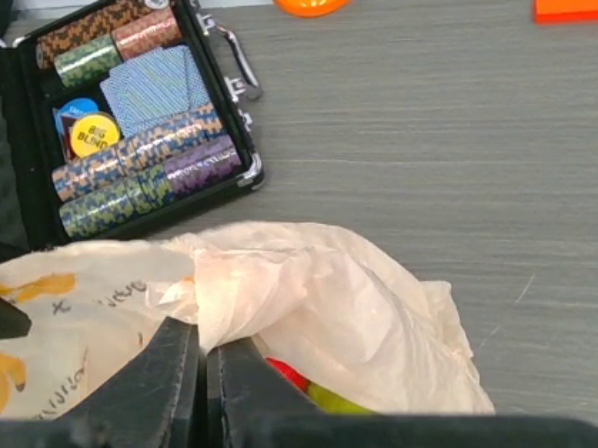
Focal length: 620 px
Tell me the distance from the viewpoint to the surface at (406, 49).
633 mm from the camera.
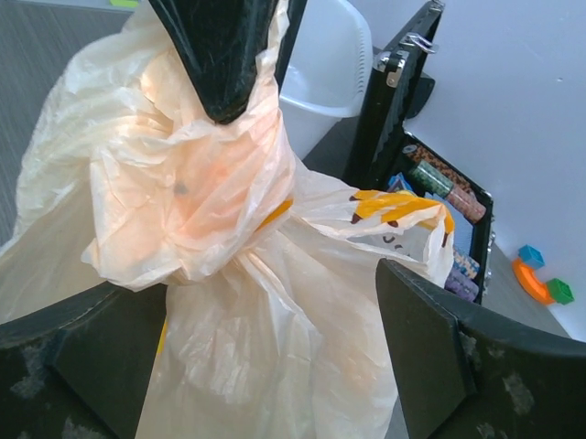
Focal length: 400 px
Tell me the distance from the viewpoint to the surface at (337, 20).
641 mm from the camera.
